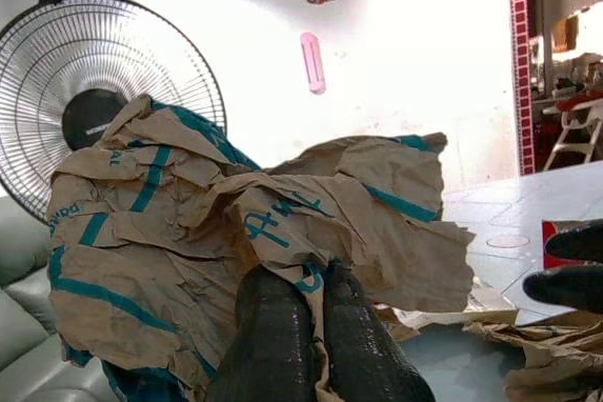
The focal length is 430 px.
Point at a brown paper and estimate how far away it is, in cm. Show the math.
Pixel: (162, 265)
Edges: (53, 232), (464, 305)
Apparent size = √((464 - 53)² + (305 - 232)²) = 417 px
Real size ≈ 12.0 cm
Distance = focal length · real size / apparent size = 430 · 12.0 / 417 = 12.4 cm
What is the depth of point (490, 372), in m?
0.30
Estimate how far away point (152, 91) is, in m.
0.74
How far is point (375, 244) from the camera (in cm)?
11.4
